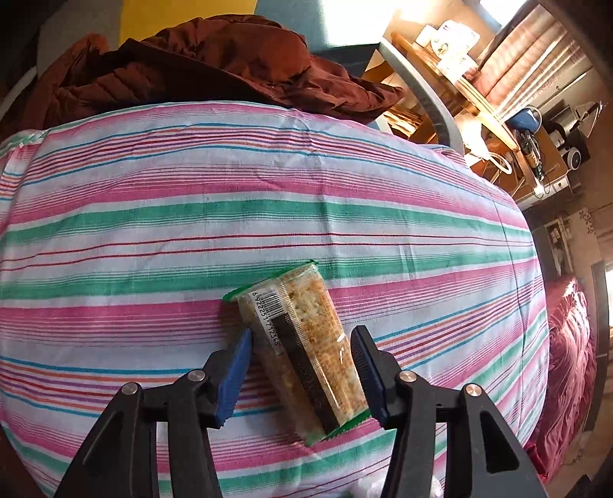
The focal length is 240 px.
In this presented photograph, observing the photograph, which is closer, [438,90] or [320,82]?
[320,82]

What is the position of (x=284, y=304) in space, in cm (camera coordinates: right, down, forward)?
(-0.9, 1.9, 12.1)

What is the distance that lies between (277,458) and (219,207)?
166 millimetres

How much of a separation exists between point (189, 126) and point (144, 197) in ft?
0.240

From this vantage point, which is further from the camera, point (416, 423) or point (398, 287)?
point (398, 287)

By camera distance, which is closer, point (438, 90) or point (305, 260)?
point (305, 260)

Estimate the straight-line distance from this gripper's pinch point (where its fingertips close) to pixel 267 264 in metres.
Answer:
0.044

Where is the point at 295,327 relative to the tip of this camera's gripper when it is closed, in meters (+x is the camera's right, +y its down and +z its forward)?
(-0.003, -0.004, -0.011)

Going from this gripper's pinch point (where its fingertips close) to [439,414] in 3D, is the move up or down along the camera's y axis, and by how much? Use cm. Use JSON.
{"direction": "down", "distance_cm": 1.8}

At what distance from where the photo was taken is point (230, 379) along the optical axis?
0.262 feet

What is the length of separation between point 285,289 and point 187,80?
259 millimetres

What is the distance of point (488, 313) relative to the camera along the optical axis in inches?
8.11

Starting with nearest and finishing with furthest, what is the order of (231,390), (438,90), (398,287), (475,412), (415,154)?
(475,412) → (231,390) → (398,287) → (415,154) → (438,90)

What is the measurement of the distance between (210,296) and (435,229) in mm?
206

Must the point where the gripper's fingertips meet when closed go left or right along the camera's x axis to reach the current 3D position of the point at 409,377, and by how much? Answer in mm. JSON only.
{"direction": "right", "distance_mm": 40}

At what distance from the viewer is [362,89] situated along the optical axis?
0.272 meters

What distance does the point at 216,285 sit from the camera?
0.131 meters

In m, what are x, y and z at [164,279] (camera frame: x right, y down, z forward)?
(-0.080, 0.007, 0.121)

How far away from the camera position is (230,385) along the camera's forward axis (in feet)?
0.258

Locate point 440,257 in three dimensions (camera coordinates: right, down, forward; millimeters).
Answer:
(131, -10, 196)

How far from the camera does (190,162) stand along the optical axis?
143 mm

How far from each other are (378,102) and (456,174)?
0.545ft

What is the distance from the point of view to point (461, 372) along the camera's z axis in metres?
0.173

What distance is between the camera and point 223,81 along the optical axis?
0.602ft

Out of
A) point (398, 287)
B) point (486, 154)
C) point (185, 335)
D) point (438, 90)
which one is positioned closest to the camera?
point (185, 335)

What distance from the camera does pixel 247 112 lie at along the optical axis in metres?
0.173

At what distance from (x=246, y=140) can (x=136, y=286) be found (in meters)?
0.133
